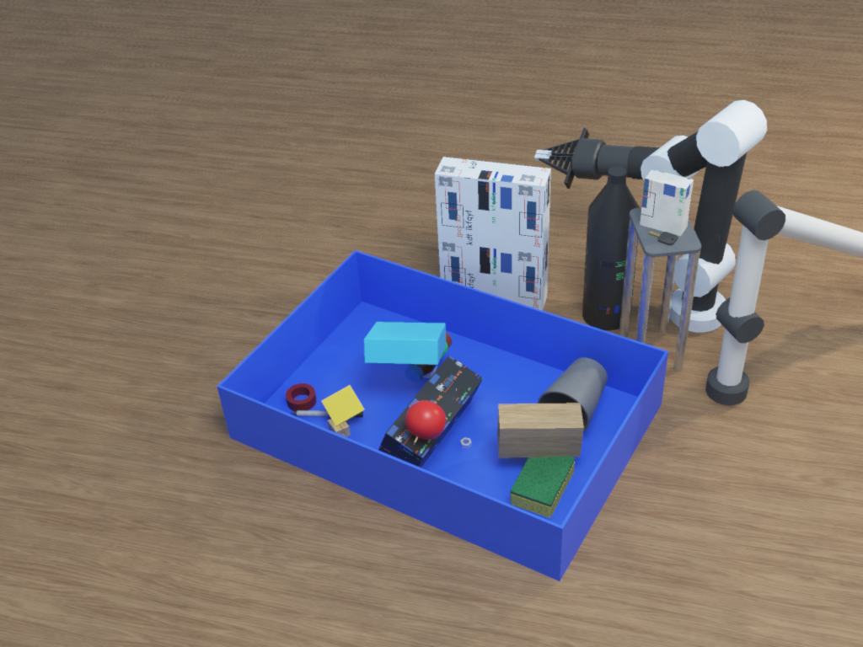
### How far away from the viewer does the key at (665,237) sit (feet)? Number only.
5.4

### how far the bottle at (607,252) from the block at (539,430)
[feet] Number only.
1.2

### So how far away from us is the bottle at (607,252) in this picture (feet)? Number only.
5.9

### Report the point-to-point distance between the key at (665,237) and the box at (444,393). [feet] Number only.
1.4

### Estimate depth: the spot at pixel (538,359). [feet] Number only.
6.0

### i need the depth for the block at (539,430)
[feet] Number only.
5.2

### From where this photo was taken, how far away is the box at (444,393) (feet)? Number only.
5.5

